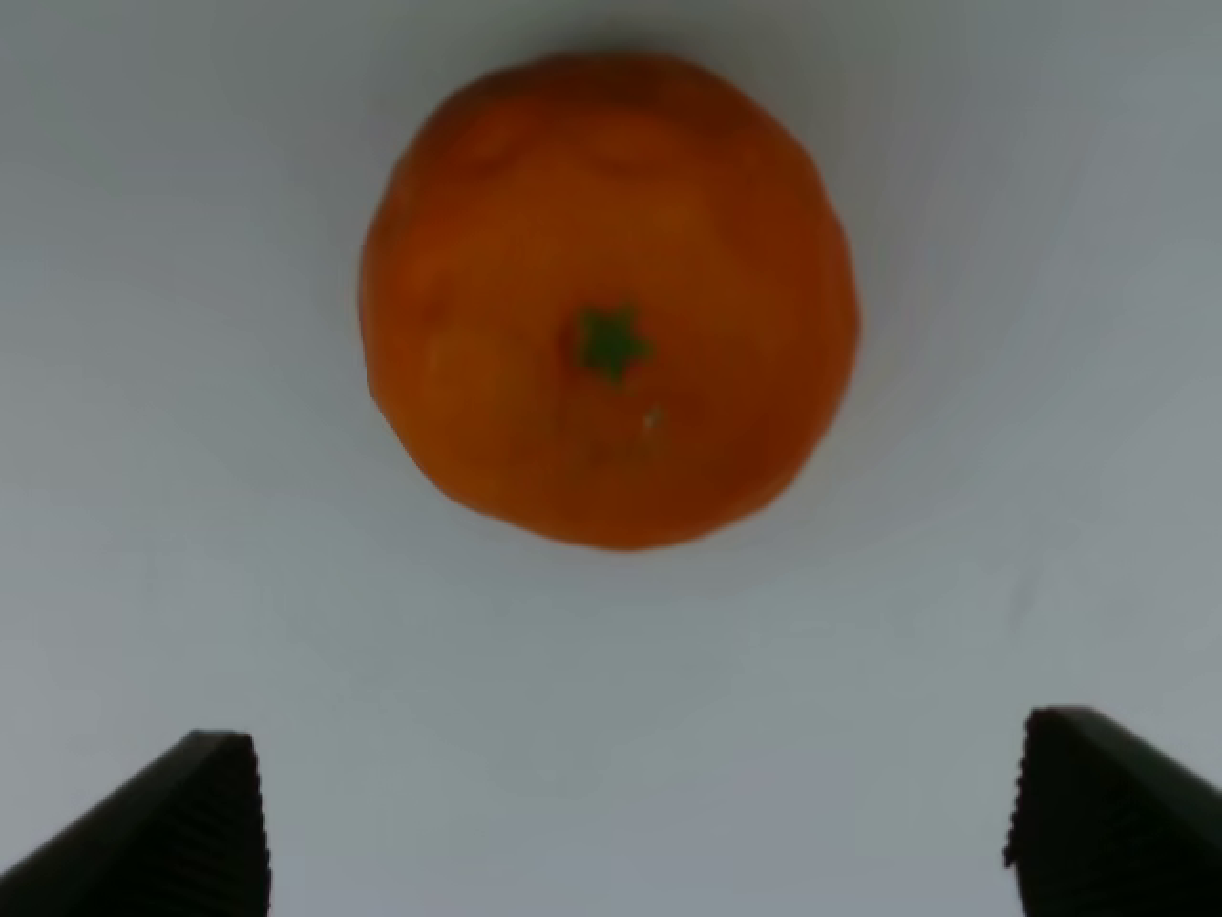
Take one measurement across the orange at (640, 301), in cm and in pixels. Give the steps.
True size ≈ 7.2 cm
Edges: (359, 301), (856, 301)
Apparent size = 856 - 359 = 497 px
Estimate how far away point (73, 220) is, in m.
0.228
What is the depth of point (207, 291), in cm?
22.9
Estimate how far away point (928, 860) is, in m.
0.241
